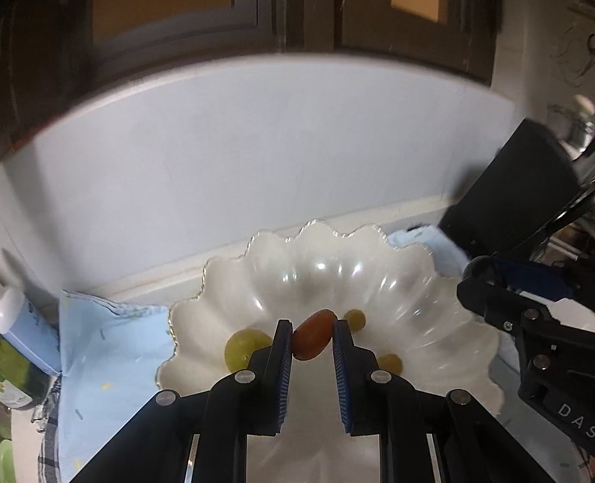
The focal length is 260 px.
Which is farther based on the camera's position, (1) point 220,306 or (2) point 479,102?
(2) point 479,102

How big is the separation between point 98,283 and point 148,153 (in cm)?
16.7

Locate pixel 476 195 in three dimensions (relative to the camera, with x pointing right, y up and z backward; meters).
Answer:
(0.243, 0.068, -0.296)

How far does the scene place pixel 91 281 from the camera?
23.5cm

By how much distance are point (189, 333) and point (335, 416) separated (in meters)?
0.145

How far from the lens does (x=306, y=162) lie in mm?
265

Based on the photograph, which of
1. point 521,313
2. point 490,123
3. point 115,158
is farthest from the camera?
point 490,123

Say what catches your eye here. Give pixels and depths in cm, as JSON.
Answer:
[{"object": "pale backsplash wall", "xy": [272, 153], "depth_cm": 24.5}, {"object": "red fruit", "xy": [312, 333], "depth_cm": 11.5}]

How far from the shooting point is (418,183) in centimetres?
34.6

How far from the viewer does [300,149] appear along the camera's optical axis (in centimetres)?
25.3

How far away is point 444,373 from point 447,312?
2.41 inches

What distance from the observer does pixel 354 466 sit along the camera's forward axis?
5.55 inches

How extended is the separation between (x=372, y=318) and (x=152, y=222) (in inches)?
9.73

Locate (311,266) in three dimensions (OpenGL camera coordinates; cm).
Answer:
(1.5, -2.8, -28.6)

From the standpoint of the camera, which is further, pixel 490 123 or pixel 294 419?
pixel 490 123

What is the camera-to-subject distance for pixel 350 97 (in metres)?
0.234

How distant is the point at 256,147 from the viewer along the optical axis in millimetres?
235

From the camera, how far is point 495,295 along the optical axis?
0.312 ft
